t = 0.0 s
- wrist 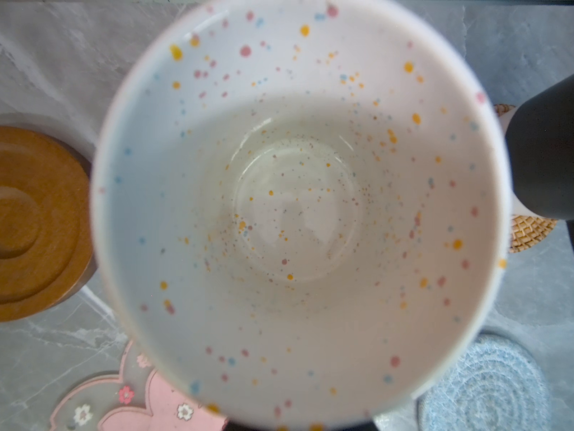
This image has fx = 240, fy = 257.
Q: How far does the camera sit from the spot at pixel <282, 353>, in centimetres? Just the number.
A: 8.0
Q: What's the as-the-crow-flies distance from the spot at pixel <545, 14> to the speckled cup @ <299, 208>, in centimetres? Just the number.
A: 26.0
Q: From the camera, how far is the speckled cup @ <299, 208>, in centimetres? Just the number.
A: 13.8
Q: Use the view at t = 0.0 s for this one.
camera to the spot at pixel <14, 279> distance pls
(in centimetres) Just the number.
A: 15.7
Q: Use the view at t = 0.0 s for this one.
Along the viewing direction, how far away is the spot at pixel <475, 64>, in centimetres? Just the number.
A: 18.2
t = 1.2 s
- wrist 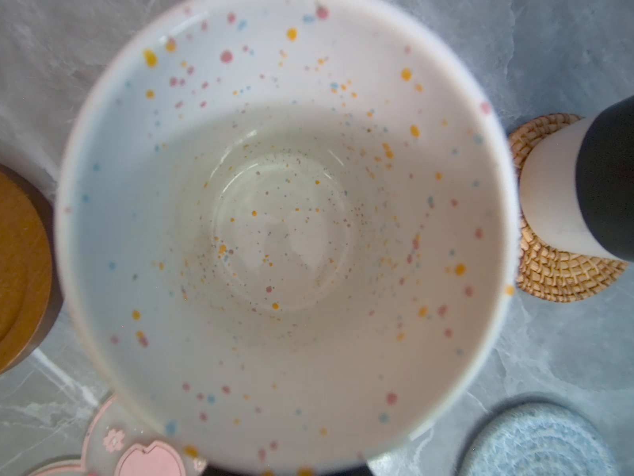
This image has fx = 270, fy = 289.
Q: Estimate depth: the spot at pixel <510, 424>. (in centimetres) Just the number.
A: 17.3
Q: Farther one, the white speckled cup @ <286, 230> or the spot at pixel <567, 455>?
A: spot at pixel <567, 455>
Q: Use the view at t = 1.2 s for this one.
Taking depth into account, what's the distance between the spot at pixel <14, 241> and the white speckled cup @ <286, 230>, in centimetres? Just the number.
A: 13.3
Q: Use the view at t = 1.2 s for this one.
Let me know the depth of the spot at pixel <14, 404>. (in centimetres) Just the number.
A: 12.1
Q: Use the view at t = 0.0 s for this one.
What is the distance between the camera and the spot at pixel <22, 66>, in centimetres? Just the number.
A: 16.6
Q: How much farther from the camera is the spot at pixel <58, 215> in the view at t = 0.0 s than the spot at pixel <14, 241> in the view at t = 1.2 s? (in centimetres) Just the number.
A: 4.5
